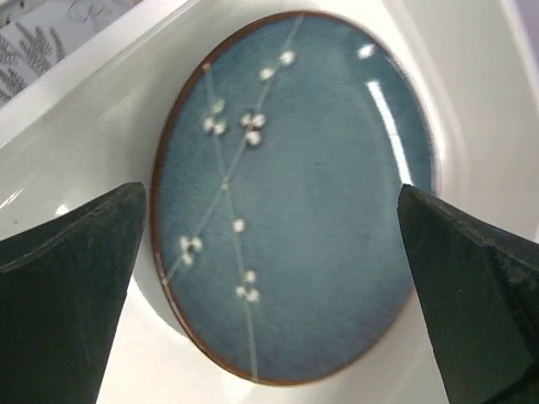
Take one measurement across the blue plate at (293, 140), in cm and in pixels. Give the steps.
Actual size ≈ 20.8 cm
Edges: (255, 380), (323, 15)
Apparent size = √((323 - 255)² + (380 - 15)²) = 371 px
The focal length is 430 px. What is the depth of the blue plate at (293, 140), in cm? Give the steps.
Depth = focal length × actual size / apparent size = 430 × 20.8 / 371 = 24.1 cm
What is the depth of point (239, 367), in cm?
22.7
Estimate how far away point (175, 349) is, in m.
0.224
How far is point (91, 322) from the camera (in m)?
0.108
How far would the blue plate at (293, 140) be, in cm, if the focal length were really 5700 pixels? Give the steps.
Depth = focal length × actual size / apparent size = 5700 × 20.8 / 371 = 319.6 cm
